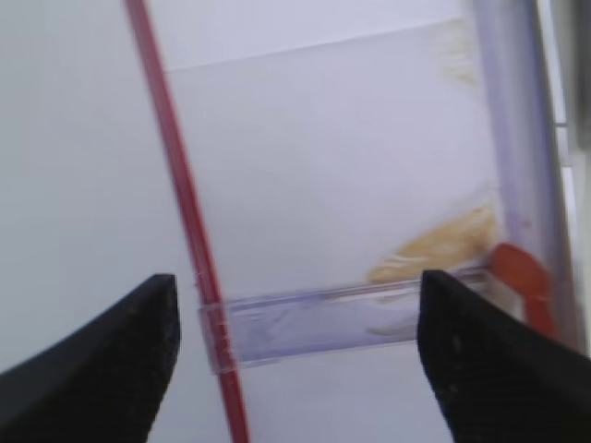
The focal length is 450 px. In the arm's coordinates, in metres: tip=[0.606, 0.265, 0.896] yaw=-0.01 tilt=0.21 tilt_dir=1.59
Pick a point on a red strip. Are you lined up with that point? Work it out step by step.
Red strip: pixel (204, 267)
Where the gripper would land: (297, 216)
Offset right in the picture ≈ -0.052 m
Offset up in the picture ≈ -0.029 m
Picture right, in the arm's axes = (cos(yaw), sin(yaw)) = (cos(-0.01), sin(-0.01)) = (1.000, -0.010)
Picture up, in the arm's axes = (-sin(yaw), cos(yaw)) = (0.010, 1.000)
Move = offset right × picture right + offset up × picture up = -0.052 × (1.000, -0.010) + (-0.029) × (0.010, 1.000) = (-0.052, -0.028) m
New position = tip + move = (0.606, 0.265) + (-0.052, -0.028) = (0.554, 0.237) m
Length of the move = √((-0.052)² + (-0.028)²) = 0.059 m
Lined up (within 0.02 m)? 0.059 ≥ 0.02, so no
